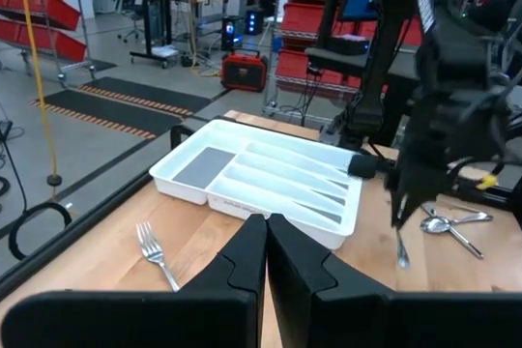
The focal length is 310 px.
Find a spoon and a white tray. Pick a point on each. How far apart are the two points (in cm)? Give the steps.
Spoon: at (435, 223), depth ≈ 59.4 cm
White tray: at (246, 168), depth ≈ 64.6 cm
Offset across the image ≈ 37.4 cm
Depth offset = 64.6 − 59.4 = 5.2 cm
Total distance = √(offset across the image² + depth offset²) = √(37.4² + 5.2²) = 37.8 cm
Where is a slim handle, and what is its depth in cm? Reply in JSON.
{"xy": [457, 235], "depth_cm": 57.0}
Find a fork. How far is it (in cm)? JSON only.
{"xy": [150, 246], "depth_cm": 50.1}
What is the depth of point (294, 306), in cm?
7.4
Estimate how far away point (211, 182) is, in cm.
66.0
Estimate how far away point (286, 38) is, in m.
2.483
